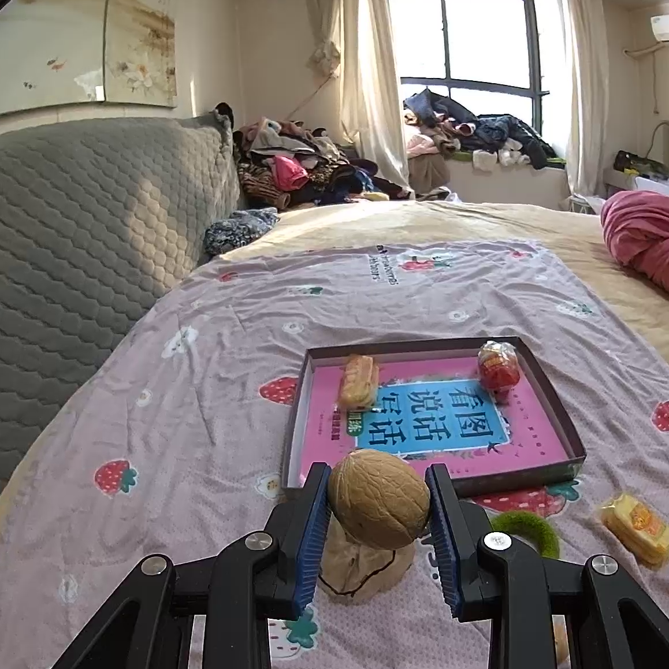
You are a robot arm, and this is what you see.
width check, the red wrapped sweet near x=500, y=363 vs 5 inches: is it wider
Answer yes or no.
No
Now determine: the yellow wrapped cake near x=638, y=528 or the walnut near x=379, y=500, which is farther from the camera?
The yellow wrapped cake lies farther out.
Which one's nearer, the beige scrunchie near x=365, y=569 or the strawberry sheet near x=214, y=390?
The beige scrunchie, I think.
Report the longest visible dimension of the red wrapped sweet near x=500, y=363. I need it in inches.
That's around 3.0 inches.
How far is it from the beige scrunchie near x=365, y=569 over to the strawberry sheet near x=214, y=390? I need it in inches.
Somewhere around 13.4 inches.
